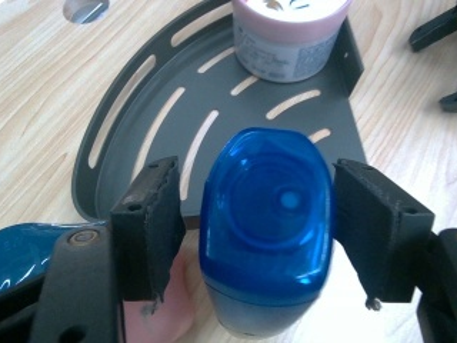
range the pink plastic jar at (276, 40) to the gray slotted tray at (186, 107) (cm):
10
